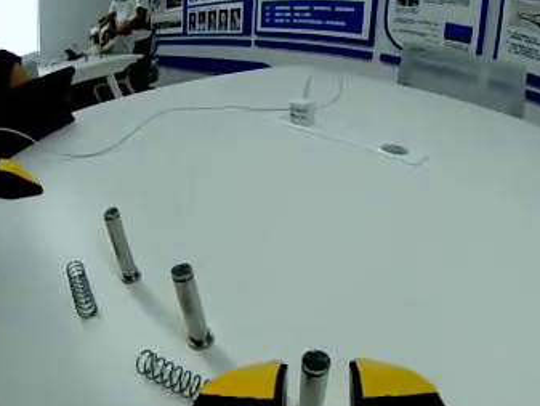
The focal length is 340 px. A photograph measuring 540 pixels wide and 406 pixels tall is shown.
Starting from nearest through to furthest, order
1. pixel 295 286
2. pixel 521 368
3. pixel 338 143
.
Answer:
1. pixel 521 368
2. pixel 295 286
3. pixel 338 143

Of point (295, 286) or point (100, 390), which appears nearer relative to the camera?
point (100, 390)

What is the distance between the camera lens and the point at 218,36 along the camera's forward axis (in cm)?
316.1

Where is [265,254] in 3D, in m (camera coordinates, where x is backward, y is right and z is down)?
(-0.268, -0.004, 0.041)

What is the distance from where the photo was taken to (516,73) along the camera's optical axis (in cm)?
80.9

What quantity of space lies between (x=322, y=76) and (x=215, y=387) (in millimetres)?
1052

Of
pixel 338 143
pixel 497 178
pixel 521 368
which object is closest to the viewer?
pixel 521 368

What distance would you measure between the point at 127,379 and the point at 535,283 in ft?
1.031

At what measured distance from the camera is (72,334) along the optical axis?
0.627 feet

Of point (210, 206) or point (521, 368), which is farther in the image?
point (210, 206)

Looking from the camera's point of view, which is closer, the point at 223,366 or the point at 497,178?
the point at 223,366

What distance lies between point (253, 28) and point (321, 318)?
3083mm

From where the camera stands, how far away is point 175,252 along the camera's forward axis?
10.68 inches

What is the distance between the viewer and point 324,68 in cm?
246.0

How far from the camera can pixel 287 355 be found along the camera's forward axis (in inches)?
7.29

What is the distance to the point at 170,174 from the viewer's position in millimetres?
398

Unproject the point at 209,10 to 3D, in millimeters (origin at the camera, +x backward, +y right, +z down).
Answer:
(-3119, -703, -2002)

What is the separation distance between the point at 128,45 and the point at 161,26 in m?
1.844

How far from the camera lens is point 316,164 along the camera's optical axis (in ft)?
1.369

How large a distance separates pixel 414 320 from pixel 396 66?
2226 millimetres

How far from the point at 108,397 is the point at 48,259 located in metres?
0.159

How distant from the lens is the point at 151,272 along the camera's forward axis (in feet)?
0.821

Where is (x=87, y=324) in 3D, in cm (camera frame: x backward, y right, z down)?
(-20.0, -12.9, 8.2)
